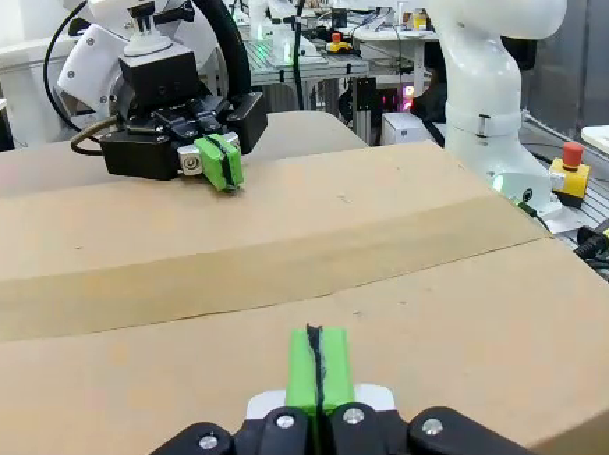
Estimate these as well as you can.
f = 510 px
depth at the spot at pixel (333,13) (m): 2.61
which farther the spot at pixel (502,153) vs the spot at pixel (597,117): spot at pixel (597,117)
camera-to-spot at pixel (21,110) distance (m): 3.26
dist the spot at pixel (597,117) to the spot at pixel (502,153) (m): 2.92
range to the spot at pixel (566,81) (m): 3.21
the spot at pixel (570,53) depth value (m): 3.06
